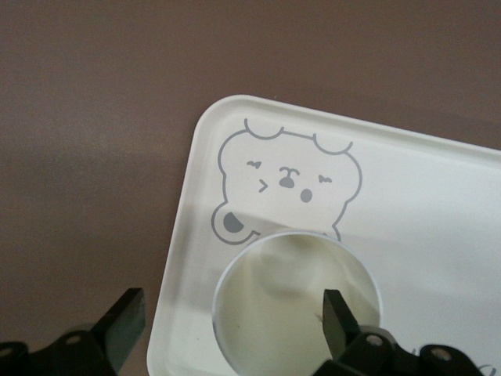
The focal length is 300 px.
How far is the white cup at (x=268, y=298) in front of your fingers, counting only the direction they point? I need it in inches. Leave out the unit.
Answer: 1.6
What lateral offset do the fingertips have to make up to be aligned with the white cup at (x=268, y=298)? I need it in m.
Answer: 0.021 to the right
